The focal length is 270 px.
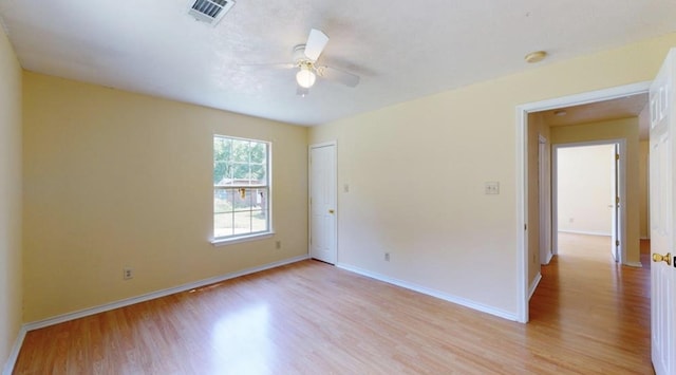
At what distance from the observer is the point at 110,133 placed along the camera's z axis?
2939 millimetres

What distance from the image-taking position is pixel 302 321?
2.69 m

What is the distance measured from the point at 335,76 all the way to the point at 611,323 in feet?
11.1

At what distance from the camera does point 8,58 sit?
1.98 metres

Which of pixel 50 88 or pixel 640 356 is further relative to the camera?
pixel 50 88

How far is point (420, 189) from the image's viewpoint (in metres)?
3.39

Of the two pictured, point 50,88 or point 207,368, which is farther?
point 50,88

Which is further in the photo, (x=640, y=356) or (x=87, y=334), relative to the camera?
(x=87, y=334)

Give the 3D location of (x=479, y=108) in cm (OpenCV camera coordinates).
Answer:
(149, -84, 288)

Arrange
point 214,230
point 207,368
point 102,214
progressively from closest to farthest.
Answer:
point 207,368
point 102,214
point 214,230

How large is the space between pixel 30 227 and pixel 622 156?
781cm

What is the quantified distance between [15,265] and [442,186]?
4.00 metres

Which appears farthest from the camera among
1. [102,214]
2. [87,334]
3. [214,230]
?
[214,230]

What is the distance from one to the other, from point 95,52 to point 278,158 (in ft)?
8.55

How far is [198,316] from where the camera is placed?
2.78 meters

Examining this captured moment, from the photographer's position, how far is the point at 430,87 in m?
3.00

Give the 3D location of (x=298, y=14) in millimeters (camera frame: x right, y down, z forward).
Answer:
(-245, -1071, 1689)

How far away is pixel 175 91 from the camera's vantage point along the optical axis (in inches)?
120

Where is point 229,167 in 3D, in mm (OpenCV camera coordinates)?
(-1599, -296, 4035)

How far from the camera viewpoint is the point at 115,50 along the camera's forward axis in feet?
6.98

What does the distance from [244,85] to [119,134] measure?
1508 mm

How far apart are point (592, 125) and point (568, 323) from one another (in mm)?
3882

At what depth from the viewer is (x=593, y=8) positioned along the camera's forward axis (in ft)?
5.39
